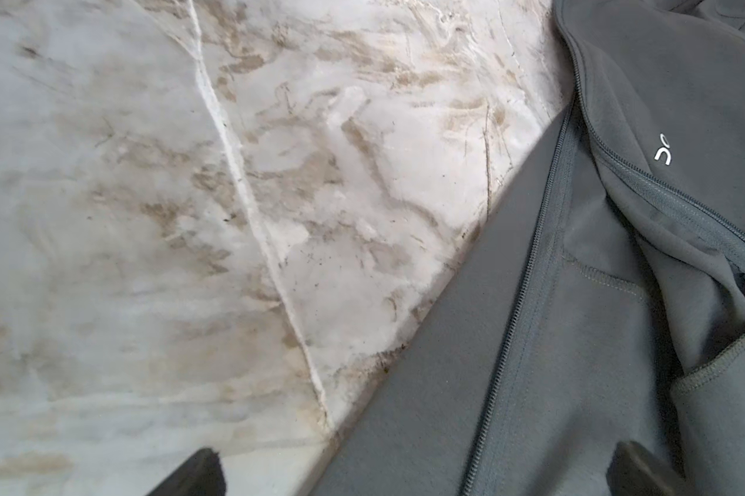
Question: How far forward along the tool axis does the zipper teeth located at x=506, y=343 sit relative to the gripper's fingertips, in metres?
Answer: 0.101

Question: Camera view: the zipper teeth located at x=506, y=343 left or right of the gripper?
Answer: right

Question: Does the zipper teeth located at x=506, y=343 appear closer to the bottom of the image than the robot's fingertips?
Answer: no

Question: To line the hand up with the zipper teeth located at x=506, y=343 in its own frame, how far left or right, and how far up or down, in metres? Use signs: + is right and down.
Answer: 0.050, 0.047

